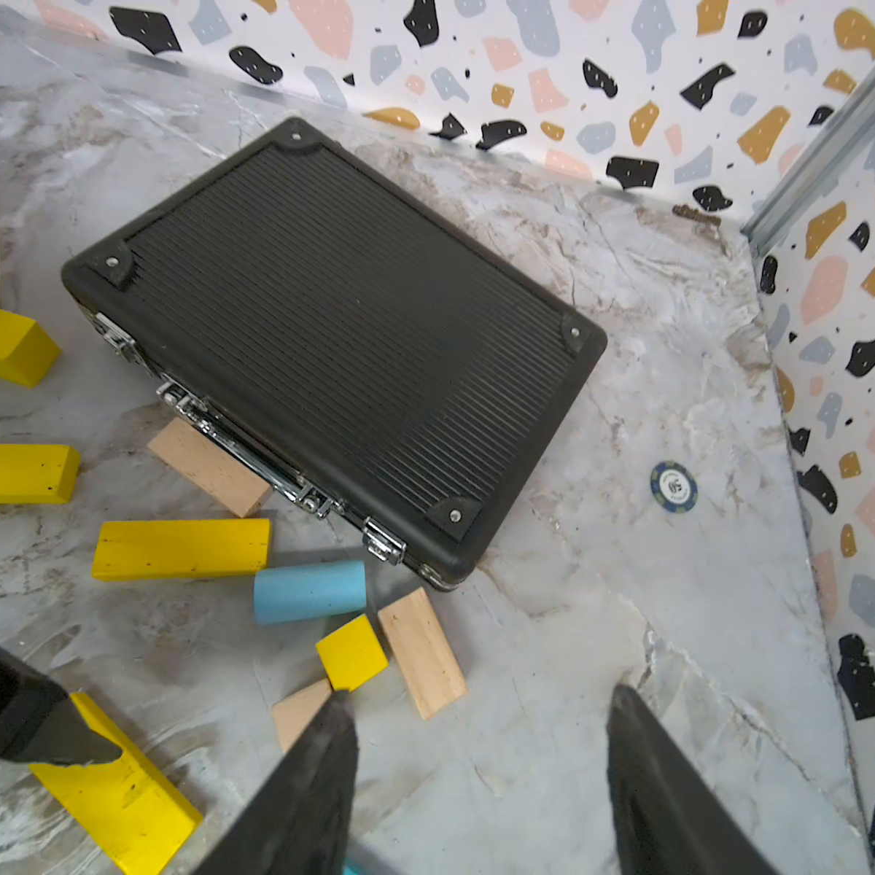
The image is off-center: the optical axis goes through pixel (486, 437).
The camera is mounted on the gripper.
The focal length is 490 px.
Position of the tan blocks w.r.t. the fingertips, camera axes x right, y down, z forward, in cm. -> -3.4, 6.6, 18.0
